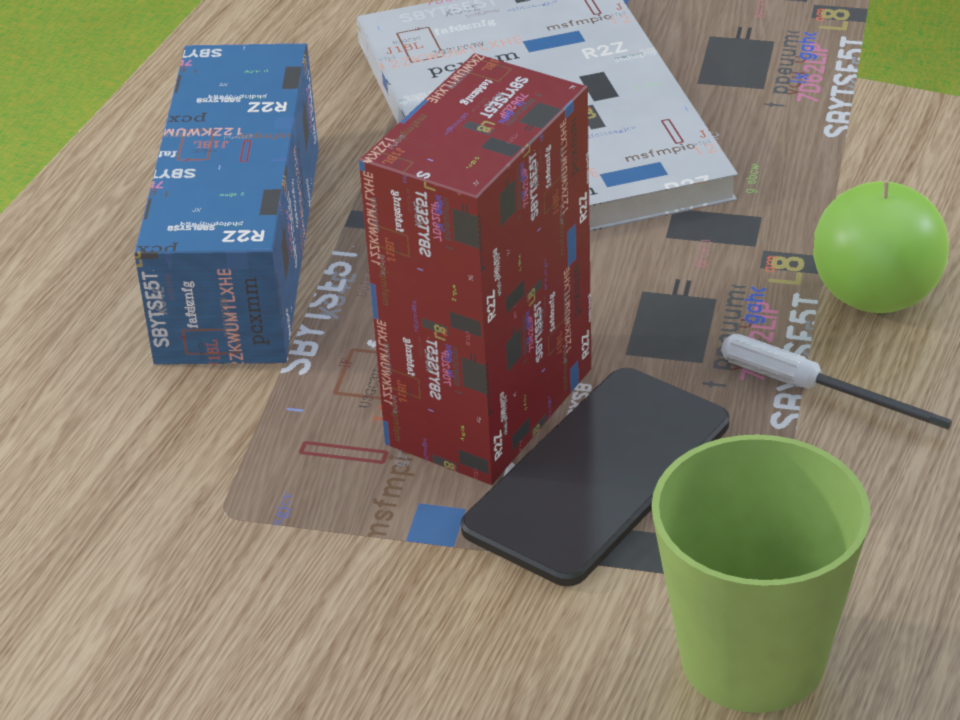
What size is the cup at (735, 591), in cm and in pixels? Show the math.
Physical size: about 11.8 cm
Opposite edges: (704, 695), (783, 437)
Size in the image = sqrt((783 - 704)^2 + (695 - 437)^2) = 270 px
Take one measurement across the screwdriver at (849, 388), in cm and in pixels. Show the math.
Physical size: about 12.3 cm
Opposite edges: (723, 344), (950, 425)
Size in the image = sqrt((950 - 723)^2 + (425 - 344)^2) = 241 px
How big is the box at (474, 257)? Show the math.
Physical size: about 20.5 cm
Opposite edges: (472, 54), (478, 479)
Size in the image = sqrt((478 - 472)^2 + (479 - 54)^2) = 425 px
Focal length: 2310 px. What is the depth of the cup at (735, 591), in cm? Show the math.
Distance = focal length * physical size / size in the image = 2310 * 11.8 / 270 = 101.0 cm
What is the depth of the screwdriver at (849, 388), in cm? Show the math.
Distance = focal length * physical size / size in the image = 2310 * 12.3 / 241 = 117.9 cm
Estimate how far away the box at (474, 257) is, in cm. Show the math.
Distance = focal length * physical size / size in the image = 2310 * 20.5 / 425 = 111.4 cm
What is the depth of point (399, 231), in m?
1.050
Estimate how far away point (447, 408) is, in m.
1.105
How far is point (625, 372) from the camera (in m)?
1.170
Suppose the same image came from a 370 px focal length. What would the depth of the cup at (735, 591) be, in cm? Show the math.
Distance = focal length * physical size / size in the image = 370 * 11.8 / 270 = 16.2 cm
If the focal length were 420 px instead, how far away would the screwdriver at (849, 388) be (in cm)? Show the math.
Distance = focal length * physical size / size in the image = 420 * 12.3 / 241 = 21.4 cm
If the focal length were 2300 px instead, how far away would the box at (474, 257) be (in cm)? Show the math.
Distance = focal length * physical size / size in the image = 2300 * 20.5 / 425 = 110.9 cm
